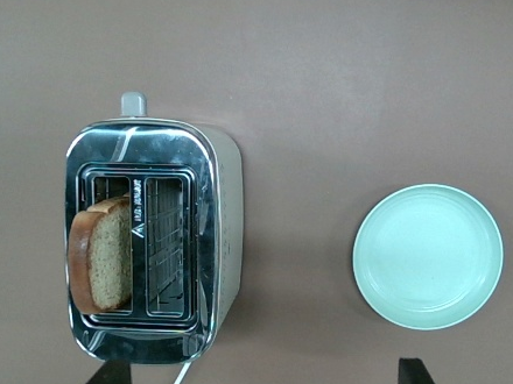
Is the toast slice at (98, 255) close enough for the gripper's fingertips, given they can travel 0.17 meters at most? (yes/no) -> no
To get the toaster at (178, 169) over to the toast slice at (98, 255), would it have to go right or left in the image? -> left
In the image, should the toast slice at (98, 255) move up or down to reach the toaster at (178, 169)? -> up
So if the arm pushes the gripper 0.11 meters forward, do the fingertips end up past the toaster at (178, 169) or not? (yes/no) -> no
